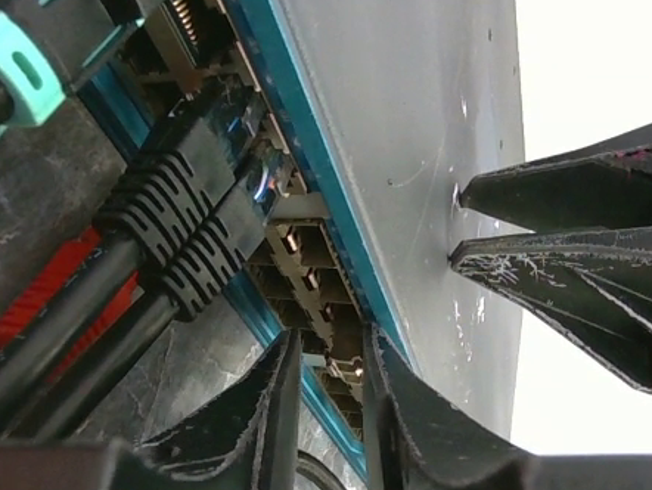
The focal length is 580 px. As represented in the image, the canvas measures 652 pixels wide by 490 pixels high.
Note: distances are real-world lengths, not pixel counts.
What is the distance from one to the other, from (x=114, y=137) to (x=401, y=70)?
0.230ft

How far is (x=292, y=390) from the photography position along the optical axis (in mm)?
129

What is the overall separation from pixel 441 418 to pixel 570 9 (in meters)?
0.454

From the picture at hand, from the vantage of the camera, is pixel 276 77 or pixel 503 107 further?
pixel 503 107

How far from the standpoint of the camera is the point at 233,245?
10.0 centimetres

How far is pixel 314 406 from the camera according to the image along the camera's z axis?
19.5cm

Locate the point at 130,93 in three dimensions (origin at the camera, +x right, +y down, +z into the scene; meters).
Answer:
(-0.037, -0.028, 0.109)

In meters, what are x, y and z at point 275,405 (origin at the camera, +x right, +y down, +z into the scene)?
(-0.009, 0.027, 0.096)

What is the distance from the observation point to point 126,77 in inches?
4.15

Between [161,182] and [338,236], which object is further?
[338,236]

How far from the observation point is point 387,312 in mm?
140

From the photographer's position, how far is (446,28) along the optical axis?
7.41 inches

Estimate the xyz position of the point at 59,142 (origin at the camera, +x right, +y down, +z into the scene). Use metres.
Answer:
(-0.047, -0.018, 0.102)

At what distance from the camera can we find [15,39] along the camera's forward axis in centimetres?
6.2

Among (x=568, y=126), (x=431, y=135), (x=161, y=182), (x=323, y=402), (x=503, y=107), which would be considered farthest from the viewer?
(x=568, y=126)

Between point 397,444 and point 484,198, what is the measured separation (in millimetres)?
148

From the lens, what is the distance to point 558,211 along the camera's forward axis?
0.692 ft

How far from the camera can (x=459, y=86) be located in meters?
0.209

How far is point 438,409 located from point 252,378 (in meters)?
0.035

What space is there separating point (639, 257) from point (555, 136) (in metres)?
0.369

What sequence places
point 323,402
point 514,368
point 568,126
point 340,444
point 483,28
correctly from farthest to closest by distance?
point 568,126, point 514,368, point 483,28, point 340,444, point 323,402

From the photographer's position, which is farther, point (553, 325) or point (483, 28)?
point (483, 28)

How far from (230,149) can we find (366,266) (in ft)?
0.144
